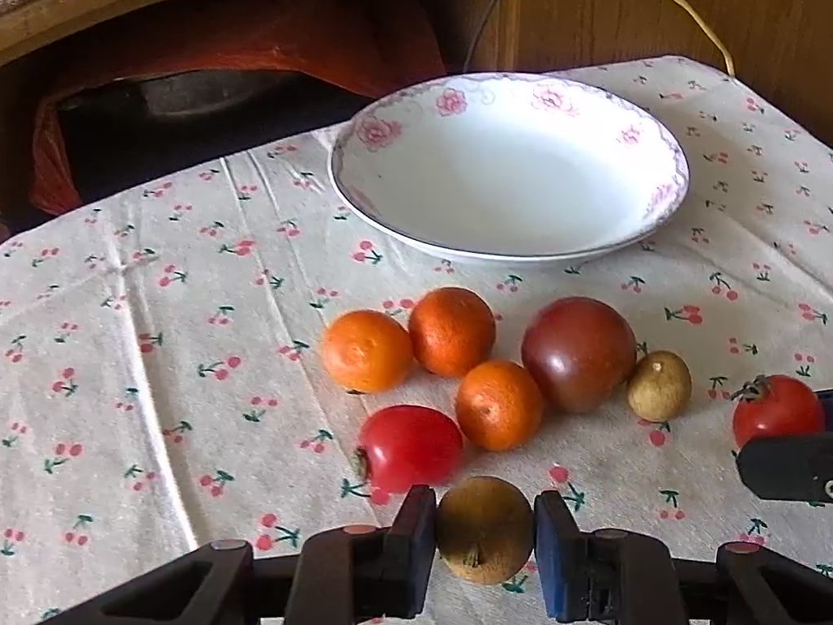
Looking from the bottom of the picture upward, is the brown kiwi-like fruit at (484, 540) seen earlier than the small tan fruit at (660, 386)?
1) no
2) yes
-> 2) yes
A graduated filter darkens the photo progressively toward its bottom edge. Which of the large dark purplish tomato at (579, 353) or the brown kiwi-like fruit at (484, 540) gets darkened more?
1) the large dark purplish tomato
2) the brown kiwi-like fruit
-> 2) the brown kiwi-like fruit
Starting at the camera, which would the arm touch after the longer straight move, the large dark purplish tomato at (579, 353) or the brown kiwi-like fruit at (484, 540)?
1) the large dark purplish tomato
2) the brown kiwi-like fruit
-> 1) the large dark purplish tomato
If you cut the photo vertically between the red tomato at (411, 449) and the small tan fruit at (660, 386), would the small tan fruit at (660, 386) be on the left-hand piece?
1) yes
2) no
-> 2) no
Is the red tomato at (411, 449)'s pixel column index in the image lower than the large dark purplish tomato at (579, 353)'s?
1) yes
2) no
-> 1) yes
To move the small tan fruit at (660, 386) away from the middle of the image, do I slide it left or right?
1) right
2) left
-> 1) right
